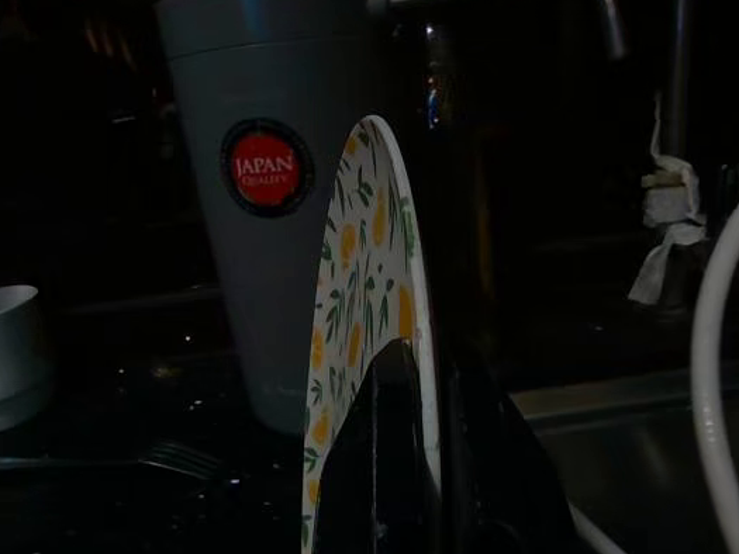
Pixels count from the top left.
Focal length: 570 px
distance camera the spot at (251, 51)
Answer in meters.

0.265 m

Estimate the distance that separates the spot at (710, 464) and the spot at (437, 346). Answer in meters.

0.199 m

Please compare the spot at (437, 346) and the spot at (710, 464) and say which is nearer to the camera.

the spot at (437, 346)

